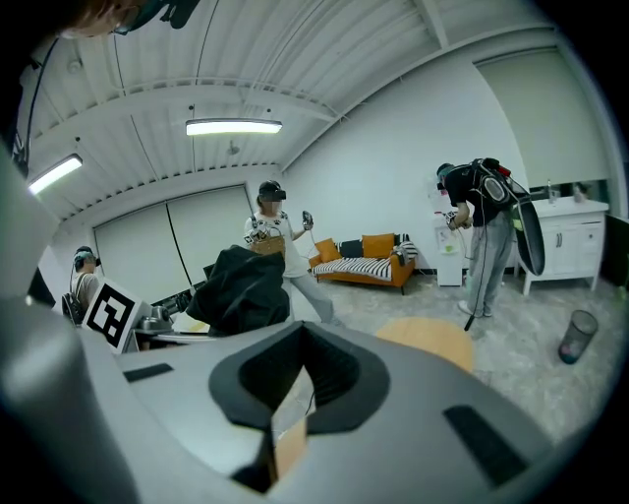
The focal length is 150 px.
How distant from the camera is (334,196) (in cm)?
246.9

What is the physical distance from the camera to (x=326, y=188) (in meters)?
2.533

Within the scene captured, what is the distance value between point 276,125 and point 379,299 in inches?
95.44

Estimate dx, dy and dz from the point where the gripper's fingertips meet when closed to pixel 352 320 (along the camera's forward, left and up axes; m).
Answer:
(1.348, -0.466, -0.658)

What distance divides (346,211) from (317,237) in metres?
0.931

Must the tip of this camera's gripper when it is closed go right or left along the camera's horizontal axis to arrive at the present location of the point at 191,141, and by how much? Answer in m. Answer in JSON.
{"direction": "left", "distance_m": 1.571}

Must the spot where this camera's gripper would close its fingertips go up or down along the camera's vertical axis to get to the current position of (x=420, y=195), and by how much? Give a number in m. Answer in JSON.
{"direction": "up", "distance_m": 0.745}

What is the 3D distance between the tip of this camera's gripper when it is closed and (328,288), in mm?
2345

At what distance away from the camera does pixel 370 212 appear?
2.082 meters

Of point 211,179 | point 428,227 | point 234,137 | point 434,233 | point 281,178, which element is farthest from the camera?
point 281,178

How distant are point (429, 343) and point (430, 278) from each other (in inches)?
59.72

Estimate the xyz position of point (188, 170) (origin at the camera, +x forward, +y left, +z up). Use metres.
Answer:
(1.994, 2.126, 1.451)

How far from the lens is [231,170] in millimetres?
2560

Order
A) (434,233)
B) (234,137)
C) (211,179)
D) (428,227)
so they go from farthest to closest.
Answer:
1. (211,179)
2. (234,137)
3. (428,227)
4. (434,233)

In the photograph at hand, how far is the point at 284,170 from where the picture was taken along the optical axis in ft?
10.510

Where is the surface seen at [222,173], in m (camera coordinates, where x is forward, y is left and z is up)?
(2.458, 1.676, 1.544)

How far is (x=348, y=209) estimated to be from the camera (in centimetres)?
235.0

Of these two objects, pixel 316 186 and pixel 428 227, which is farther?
pixel 316 186

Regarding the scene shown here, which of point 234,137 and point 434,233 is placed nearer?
point 434,233

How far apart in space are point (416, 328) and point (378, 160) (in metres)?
1.994

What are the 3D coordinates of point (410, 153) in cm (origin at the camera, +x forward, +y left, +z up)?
(137.2, -121.1, 119.2)

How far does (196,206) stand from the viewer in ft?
7.774

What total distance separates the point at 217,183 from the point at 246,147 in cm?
88.0

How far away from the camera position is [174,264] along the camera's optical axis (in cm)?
212.3

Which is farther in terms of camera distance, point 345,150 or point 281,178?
point 281,178

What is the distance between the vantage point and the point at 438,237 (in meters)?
1.271

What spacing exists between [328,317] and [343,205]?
5.875 ft
